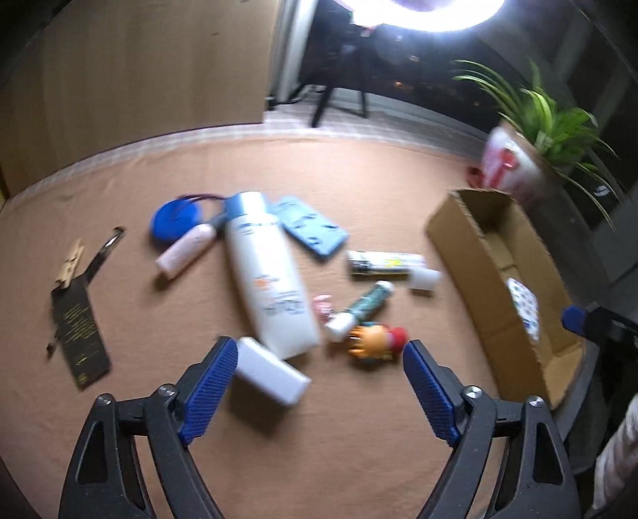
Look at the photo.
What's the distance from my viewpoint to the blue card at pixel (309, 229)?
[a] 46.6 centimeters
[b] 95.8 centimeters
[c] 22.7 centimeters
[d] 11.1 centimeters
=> c
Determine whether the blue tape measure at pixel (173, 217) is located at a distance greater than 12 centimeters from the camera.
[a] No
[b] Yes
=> b
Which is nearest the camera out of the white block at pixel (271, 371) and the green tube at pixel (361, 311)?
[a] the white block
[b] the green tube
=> a
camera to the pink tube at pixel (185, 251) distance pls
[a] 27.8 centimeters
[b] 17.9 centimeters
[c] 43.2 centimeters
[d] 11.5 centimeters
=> b
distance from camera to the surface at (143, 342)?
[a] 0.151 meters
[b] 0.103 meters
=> a
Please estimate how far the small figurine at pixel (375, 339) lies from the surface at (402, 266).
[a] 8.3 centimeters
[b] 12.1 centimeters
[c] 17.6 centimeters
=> a
